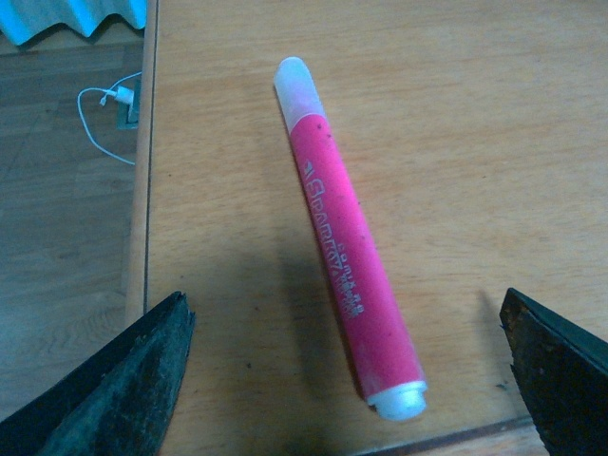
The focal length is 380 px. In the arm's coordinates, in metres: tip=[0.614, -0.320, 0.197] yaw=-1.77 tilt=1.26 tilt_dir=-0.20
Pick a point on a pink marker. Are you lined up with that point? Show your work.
Pink marker: pixel (347, 238)
Spot straight below the gripper: (341, 306)
Error right in the picture ≈ 0.003 m
Error up in the picture ≈ 0.018 m
Picture right, in the arm's axes = (cos(yaw), sin(yaw)) = (cos(-1.77), sin(-1.77)) = (-0.198, -0.980)
Picture up, in the arm's axes = (-sin(yaw), cos(yaw)) = (0.980, -0.198)
Move = error right · picture right + error up · picture up = 0.003 · (-0.198, -0.980) + 0.018 · (0.980, -0.198) = (0.017, -0.007) m
Goal = tip + move = (0.614, -0.320) + (0.017, -0.007) = (0.631, -0.327) m
Length of the move = √(0.017² + (-0.007)²) = 0.018 m
Lined up (within 0.02 m)? 0.018 < 0.02, so yes
